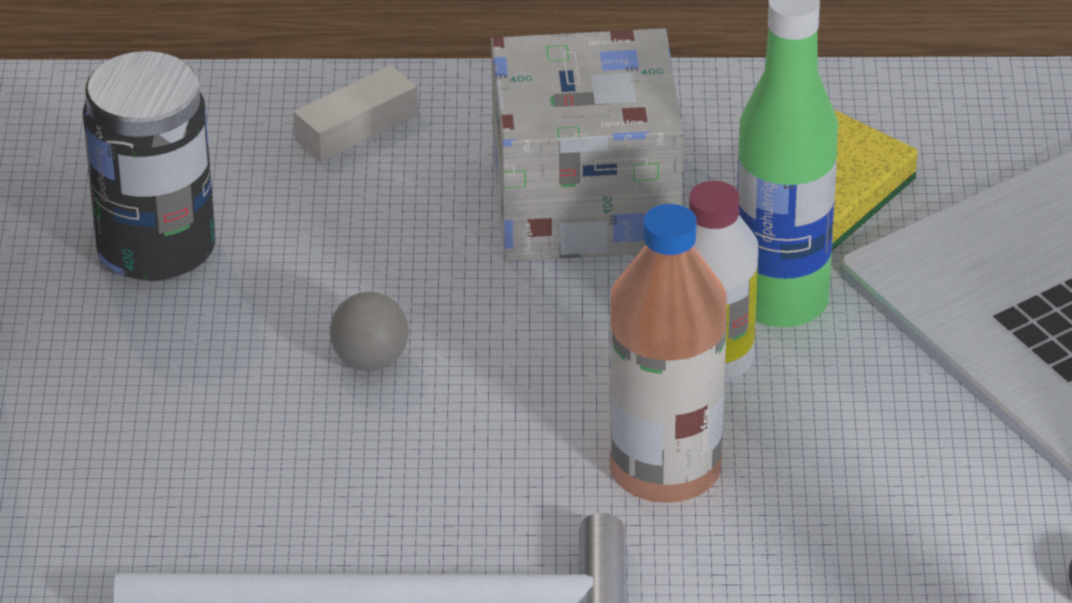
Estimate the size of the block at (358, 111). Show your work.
Physical span ≈ 8.6 cm
Edge pixels: (297, 141), (414, 85)
Span in the image = √((414 − 297)² + (141 − 85)²) = 130 px
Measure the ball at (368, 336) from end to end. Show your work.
Physical span ≈ 4.8 cm
Edge pixels: (368, 291), (368, 370)
Span in the image = 370 − 291 = 79 px
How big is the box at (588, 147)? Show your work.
Physical span ≈ 14.4 cm
Edge pixels: (582, 32), (594, 256)
Span in the image = √((594 − 582)² + (256 − 32)²) = 224 px
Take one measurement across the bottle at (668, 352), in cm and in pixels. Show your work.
Physical span ≈ 6.7 cm
Edge pixels: (609, 351), (724, 354)
Span in the image = √((724 − 609)² + (354 − 351)²) = 115 px
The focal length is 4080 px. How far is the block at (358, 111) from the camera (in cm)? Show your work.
Depth = focal length × physical span / span in the image = 4080 × 8.6 / 130 = 269.9 cm
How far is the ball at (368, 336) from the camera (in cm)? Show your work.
Depth = focal length × physical span / span in the image = 4080 × 4.8 / 79 = 247.9 cm
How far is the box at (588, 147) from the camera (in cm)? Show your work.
Depth = focal length × physical span / span in the image = 4080 × 14.4 / 224 = 262.3 cm
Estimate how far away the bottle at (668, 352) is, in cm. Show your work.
Depth = focal length × physical span / span in the image = 4080 × 6.7 / 115 = 237.7 cm
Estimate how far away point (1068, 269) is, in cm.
256.3
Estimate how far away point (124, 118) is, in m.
2.491
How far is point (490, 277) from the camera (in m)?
2.579
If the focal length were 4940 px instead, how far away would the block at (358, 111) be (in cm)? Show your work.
Depth = focal length × physical span / span in the image = 4940 × 8.6 / 130 = 326.8 cm
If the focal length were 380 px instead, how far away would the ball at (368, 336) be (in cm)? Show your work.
Depth = focal length × physical span / span in the image = 380 × 4.8 / 79 = 23.1 cm
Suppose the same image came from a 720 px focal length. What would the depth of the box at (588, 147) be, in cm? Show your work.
Depth = focal length × physical span / span in the image = 720 × 14.4 / 224 = 46.3 cm
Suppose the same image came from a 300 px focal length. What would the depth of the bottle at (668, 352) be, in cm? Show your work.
Depth = focal length × physical span / span in the image = 300 × 6.7 / 115 = 17.5 cm
